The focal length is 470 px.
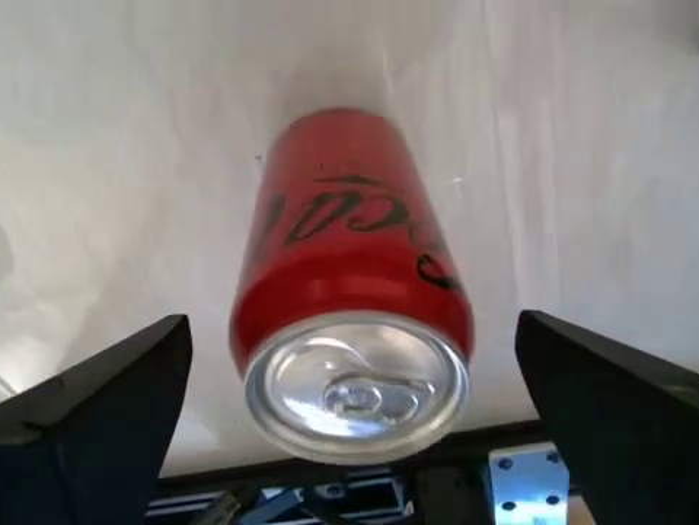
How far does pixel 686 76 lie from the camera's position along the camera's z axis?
0.196 meters

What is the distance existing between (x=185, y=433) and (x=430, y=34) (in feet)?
0.944

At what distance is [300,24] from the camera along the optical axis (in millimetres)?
177

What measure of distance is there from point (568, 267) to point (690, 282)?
0.067 metres

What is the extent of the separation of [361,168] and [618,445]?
0.095m

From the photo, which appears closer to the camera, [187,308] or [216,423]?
[187,308]

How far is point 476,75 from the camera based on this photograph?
192 mm

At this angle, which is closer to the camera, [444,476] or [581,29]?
[581,29]

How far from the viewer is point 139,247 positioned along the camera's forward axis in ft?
0.757

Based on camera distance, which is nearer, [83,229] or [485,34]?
[485,34]

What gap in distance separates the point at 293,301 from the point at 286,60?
120mm

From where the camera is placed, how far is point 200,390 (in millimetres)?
295

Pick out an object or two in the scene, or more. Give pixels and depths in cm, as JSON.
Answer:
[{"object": "red canned beverage", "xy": [348, 350], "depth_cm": 10.8}]

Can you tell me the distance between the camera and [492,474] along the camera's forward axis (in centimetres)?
32.2

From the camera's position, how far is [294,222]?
12.3 centimetres

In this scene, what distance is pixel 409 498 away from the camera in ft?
1.093

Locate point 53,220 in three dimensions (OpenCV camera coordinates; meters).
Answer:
(-0.146, -0.020, 0.220)

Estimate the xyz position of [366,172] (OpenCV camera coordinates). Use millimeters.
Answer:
(5, -27, 141)
